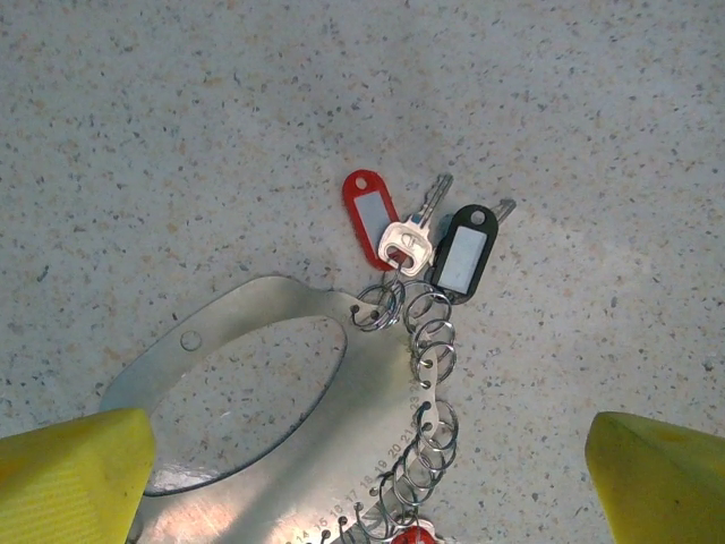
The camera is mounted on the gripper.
I need to know: is the surface at (545, 475) over 17 inches from the camera?
=> No
Please tell me whether the surface at (613, 418) or the surface at (561, 285) is farther from the camera.
=> The surface at (561, 285)
what depth is the surface at (637, 214) at
No need to be exact. Write numbers in words.
=> Nine inches
how far is the surface at (141, 367) from the surface at (477, 481) in real life
No need to be exact. Write numbers in words.
=> Seven inches
What's the camera's distance to the surface at (477, 481)? No need to be exact. Write numbers in words.
=> Eight inches
